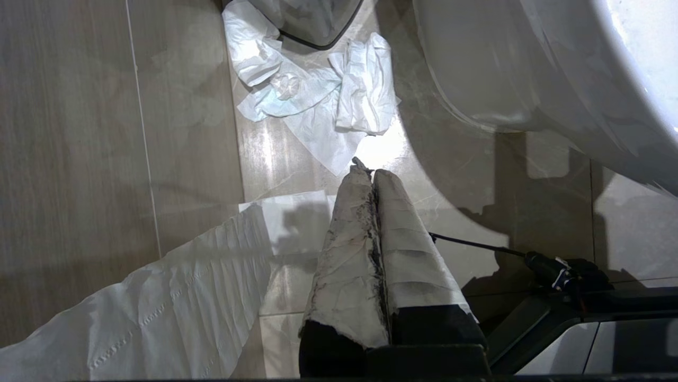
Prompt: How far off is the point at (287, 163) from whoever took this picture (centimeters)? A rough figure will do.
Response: 60 centimeters.

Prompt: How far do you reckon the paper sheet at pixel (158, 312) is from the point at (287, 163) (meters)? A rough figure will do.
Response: 0.45 meters.

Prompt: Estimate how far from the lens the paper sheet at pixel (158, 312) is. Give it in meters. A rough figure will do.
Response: 0.17 meters.

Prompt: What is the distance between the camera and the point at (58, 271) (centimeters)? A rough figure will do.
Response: 23 centimeters.

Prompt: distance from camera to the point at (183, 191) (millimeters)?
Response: 428 millimeters.

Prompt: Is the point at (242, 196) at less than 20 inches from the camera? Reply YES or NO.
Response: NO.

